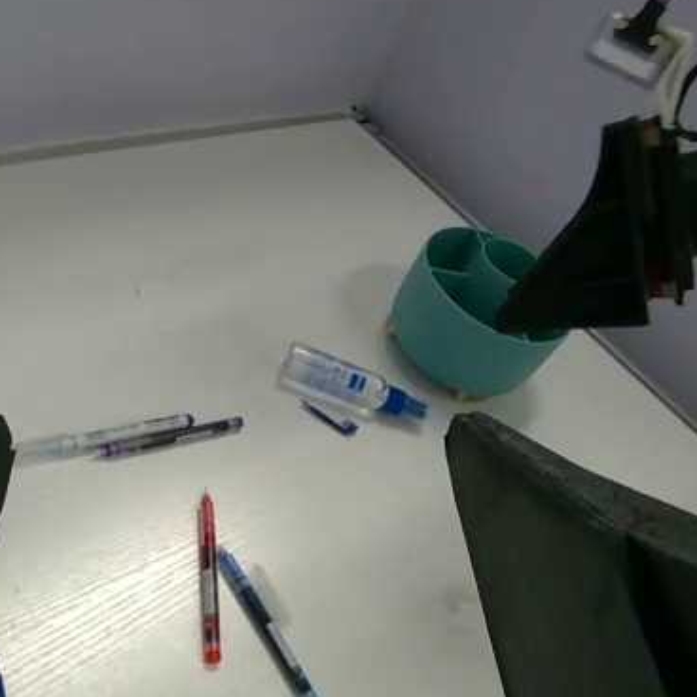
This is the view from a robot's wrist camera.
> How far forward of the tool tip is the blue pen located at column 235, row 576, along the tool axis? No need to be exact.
107 millimeters
